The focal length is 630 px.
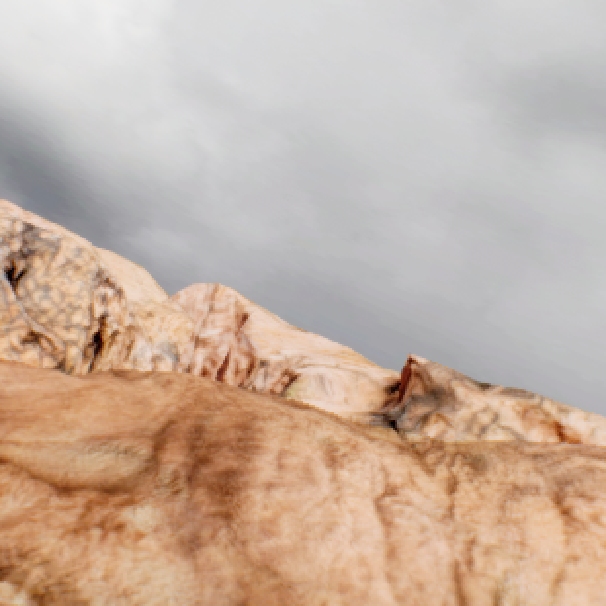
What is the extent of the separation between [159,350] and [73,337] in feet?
48.9

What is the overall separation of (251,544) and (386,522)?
1.57m

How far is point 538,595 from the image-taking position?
5907 mm

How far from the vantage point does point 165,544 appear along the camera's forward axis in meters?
4.75

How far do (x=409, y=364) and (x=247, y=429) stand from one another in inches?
1358

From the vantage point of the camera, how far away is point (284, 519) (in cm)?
557

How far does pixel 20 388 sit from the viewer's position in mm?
6328

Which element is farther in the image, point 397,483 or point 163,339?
point 163,339

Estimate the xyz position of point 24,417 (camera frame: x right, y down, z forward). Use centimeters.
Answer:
(-254, 101, 599)

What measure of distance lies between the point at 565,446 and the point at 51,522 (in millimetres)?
7881

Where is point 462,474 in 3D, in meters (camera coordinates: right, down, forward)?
(2.20, 2.29, 8.89)

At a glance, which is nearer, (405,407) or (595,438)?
(595,438)

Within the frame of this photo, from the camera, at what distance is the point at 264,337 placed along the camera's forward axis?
4795cm

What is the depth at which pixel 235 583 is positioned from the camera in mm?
4551

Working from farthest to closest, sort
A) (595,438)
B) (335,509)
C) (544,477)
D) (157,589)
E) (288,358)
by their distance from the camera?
(288,358), (595,438), (544,477), (335,509), (157,589)

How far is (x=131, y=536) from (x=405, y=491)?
3.29m

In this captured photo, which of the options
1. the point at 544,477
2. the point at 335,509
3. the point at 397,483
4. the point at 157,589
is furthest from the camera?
the point at 544,477

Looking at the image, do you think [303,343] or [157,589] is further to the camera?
[303,343]

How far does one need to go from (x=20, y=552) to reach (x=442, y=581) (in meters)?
3.28

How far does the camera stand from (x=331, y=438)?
772 cm

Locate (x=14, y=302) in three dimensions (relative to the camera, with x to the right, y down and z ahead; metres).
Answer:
(-14.89, -0.23, 33.15)

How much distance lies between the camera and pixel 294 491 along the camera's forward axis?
6.07 m

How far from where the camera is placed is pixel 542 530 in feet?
22.7
